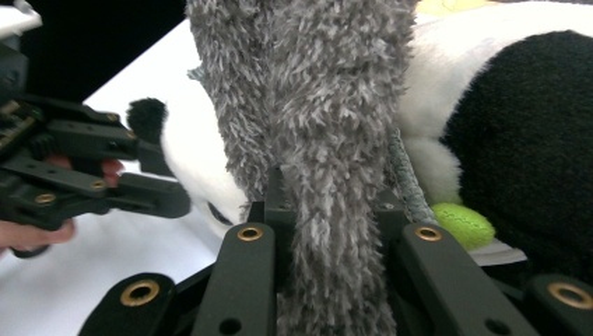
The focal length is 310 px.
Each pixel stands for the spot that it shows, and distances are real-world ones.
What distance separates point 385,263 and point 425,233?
13mm

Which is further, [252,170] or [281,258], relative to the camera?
[252,170]

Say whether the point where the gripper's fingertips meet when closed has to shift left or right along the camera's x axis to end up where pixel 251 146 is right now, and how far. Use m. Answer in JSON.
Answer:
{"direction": "left", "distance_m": 0.023}

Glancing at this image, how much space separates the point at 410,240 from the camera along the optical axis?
0.069m

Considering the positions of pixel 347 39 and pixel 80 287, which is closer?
pixel 347 39

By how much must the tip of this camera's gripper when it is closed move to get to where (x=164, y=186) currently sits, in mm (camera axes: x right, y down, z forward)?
(-83, 4, 58)

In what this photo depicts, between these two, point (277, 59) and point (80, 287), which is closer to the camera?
point (277, 59)

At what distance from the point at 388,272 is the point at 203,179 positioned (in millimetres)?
94

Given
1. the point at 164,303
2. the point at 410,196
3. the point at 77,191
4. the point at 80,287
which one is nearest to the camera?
the point at 164,303

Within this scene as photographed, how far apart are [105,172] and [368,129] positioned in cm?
19.5

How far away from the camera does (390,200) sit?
8.0cm

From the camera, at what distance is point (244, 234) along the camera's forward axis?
0.074 m

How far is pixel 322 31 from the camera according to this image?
2.98 inches

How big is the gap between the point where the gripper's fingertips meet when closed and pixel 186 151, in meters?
0.069

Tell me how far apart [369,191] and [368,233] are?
10 millimetres

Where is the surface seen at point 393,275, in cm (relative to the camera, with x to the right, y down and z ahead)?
(2.4, 2.7, 7.5)

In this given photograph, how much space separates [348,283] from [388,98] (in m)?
0.046

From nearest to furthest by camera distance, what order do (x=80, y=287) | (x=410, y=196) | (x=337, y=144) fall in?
(x=337, y=144) < (x=410, y=196) < (x=80, y=287)

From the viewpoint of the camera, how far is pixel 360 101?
74mm

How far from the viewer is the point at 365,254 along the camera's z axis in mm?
74

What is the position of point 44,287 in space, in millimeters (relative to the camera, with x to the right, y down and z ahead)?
(-229, 109, 275)

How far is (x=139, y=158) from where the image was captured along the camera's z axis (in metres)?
0.195

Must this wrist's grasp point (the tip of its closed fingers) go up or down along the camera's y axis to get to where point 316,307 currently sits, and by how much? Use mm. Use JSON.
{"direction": "down", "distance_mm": 28}

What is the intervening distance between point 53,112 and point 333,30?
0.200 metres

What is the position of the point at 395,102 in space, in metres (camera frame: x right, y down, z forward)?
(0.025, -0.016, 0.077)

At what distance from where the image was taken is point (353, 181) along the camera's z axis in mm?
75

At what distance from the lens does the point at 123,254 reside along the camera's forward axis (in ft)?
0.882
